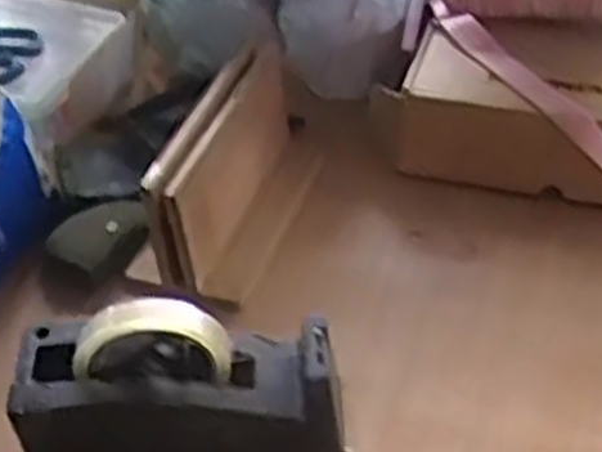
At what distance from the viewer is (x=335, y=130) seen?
967 mm

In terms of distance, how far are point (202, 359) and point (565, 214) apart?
1.226 feet

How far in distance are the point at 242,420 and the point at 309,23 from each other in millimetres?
444

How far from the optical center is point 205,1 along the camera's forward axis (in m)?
0.968

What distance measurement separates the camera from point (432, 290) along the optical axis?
815 mm

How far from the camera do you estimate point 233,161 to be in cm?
84.9

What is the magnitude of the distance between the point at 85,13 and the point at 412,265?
0.428 m

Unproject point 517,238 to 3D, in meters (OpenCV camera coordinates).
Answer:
(0.182, 0.011, 0.848)

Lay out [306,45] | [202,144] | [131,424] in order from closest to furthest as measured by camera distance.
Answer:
1. [131,424]
2. [202,144]
3. [306,45]

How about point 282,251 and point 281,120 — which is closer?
point 282,251

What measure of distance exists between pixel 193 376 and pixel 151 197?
163mm

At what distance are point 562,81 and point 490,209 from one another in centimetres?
12.8

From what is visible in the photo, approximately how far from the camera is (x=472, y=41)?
36.33 inches

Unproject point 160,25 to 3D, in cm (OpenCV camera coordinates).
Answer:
(-13.5, -19.3, 100.1)

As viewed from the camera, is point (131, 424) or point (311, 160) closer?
point (131, 424)

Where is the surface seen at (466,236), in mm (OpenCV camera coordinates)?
(140, 9, 856)

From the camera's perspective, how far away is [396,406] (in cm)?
72.5

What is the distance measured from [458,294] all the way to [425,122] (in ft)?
0.543

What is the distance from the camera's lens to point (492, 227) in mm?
862

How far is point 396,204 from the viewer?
0.882m

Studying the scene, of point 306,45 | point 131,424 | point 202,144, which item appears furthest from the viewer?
point 306,45

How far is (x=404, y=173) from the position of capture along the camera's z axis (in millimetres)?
910

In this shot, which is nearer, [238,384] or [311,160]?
[238,384]
